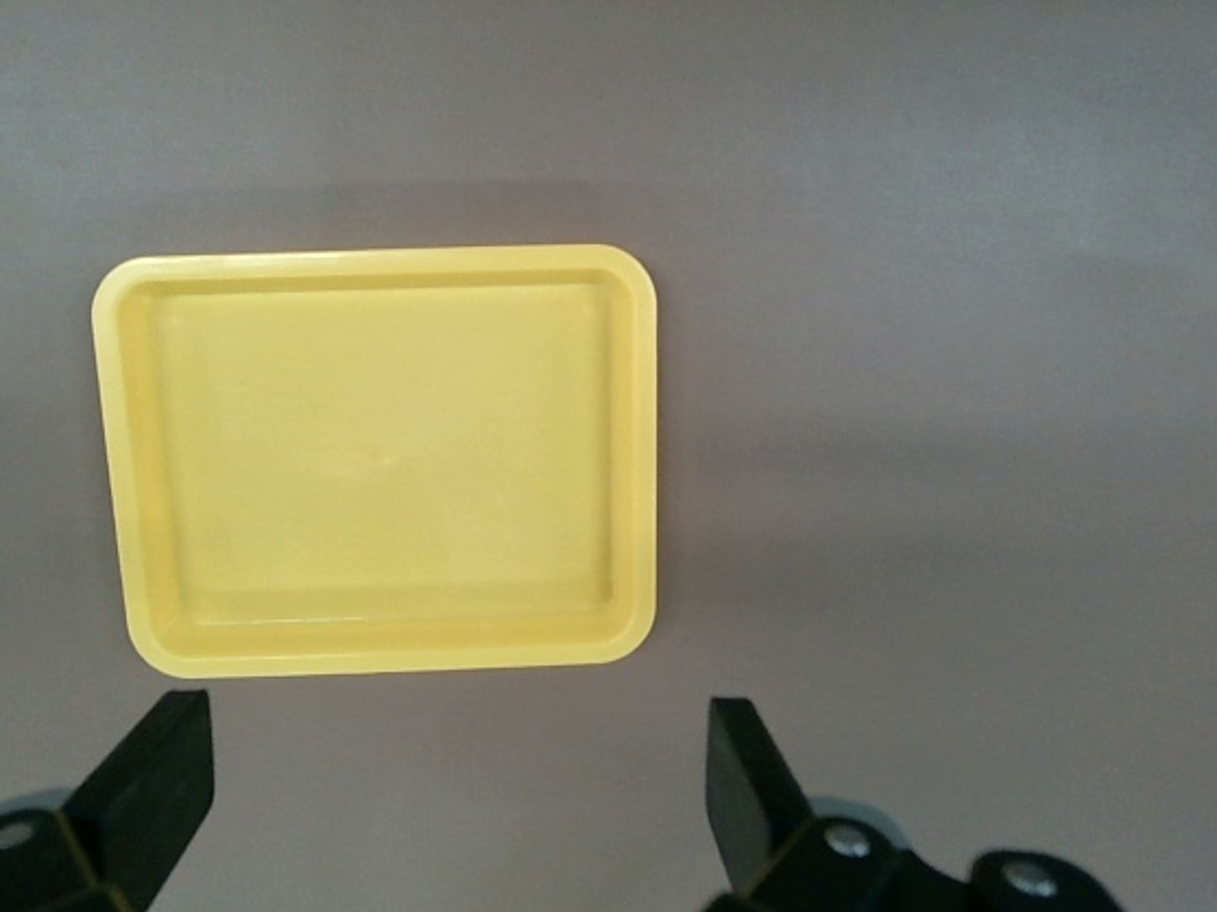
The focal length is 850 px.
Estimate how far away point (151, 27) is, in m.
0.492
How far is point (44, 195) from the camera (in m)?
0.507
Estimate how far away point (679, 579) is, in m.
0.562
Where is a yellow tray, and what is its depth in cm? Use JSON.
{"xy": [389, 459], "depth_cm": 54.2}
